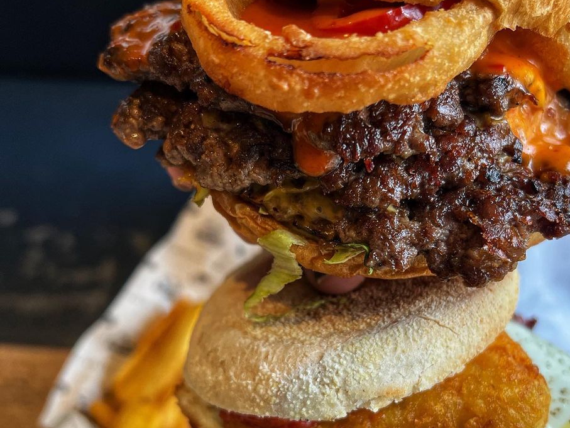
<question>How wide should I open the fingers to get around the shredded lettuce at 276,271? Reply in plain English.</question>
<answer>I'd put it at 1.4 cm.</answer>
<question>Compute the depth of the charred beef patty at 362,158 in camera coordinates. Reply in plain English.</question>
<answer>It's roughly 24.3 cm from the lens.</answer>
